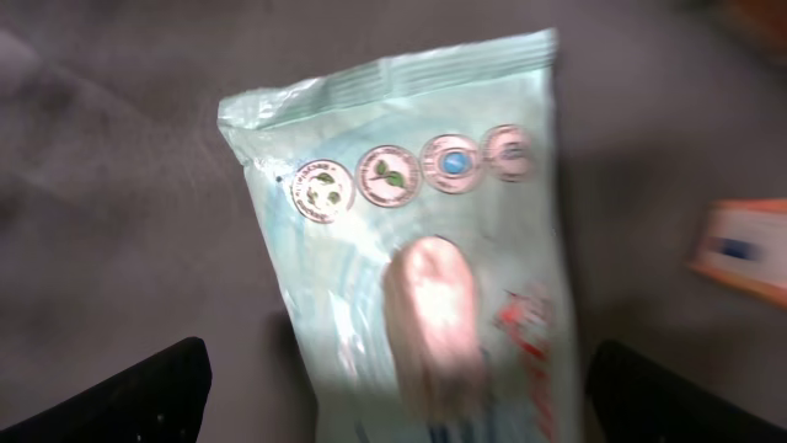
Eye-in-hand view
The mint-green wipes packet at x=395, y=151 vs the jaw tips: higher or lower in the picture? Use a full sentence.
In the picture, the mint-green wipes packet at x=395, y=151 appears higher than the jaw tips.
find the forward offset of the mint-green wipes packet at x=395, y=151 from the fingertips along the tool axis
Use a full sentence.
The along-axis distance from the fingertips to the mint-green wipes packet at x=395, y=151 works out to 3.9 cm.
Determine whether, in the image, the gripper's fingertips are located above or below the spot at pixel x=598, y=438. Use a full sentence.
The gripper's fingertips appear above the spot at pixel x=598, y=438 in the image.
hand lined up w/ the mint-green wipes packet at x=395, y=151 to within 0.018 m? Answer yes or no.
no
